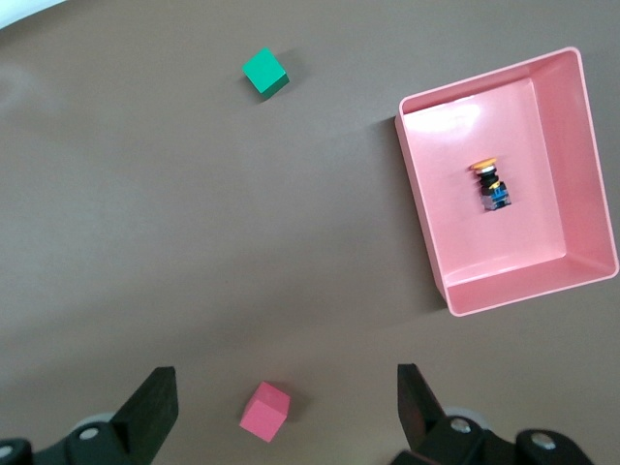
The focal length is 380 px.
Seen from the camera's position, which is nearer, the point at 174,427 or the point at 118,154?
the point at 118,154

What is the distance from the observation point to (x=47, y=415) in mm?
724

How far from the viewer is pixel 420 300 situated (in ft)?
2.126

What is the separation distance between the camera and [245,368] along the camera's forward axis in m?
0.686

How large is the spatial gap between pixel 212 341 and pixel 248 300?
10.4 centimetres

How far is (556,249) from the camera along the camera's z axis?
0.622 metres

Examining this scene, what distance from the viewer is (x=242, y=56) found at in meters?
0.598

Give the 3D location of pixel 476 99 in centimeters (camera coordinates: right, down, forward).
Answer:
(26.0, -21.4, 59.1)

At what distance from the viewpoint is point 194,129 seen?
2.038 feet

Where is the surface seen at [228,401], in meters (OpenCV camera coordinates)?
(-0.158, 0.314, 0.699)

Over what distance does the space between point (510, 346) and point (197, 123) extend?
65.9 centimetres

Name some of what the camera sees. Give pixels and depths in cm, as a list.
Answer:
- button (492, 186): 57.6 cm
- pink bin (423, 203): 53.2 cm
- red cube (265, 411): 62.6 cm

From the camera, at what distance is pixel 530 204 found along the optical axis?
61.3 cm

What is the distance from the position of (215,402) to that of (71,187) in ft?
1.533

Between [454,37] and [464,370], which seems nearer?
[454,37]

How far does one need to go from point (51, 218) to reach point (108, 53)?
0.989 ft

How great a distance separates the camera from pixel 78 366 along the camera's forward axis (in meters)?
0.703

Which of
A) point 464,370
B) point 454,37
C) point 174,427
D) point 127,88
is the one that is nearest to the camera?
point 454,37
